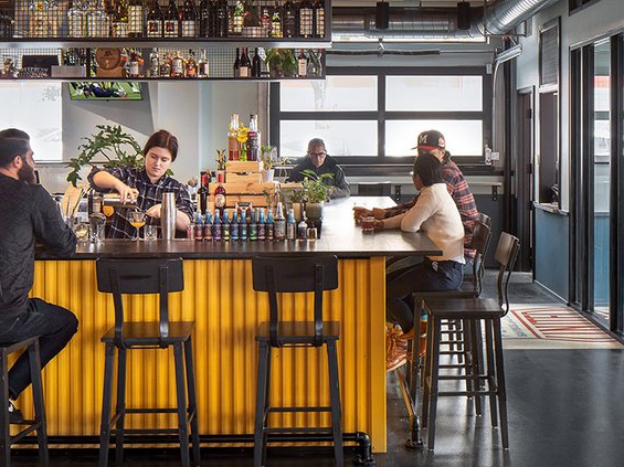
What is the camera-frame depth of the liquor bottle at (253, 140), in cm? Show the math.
Opposite edges: (254, 114), (253, 160)
Actual size parallel to the image plane ≈ 38.1 cm
Size in pixels = √((254 − 253)² + (160 − 114)²) = 46 px
Focal length ≈ 910 px
Distance from the camera = focal length × actual size ÷ size in pixels = 910 × 38.1 ÷ 46 = 753.7 cm
